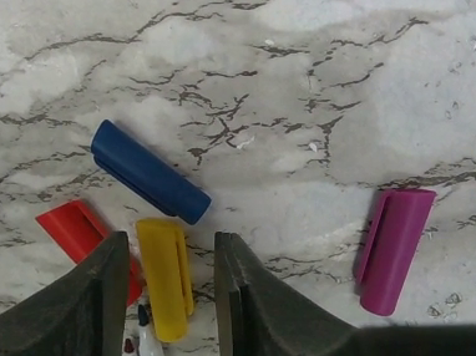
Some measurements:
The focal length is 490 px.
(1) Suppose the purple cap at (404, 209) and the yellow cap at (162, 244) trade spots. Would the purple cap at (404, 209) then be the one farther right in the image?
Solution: No.
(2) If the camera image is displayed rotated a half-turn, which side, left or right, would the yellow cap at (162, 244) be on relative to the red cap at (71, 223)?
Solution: Left.
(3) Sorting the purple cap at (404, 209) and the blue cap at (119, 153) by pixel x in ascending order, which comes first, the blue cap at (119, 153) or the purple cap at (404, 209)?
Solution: The blue cap.
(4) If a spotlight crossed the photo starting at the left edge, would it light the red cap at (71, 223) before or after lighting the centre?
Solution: Before.
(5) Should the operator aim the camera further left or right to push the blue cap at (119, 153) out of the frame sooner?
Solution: Right.
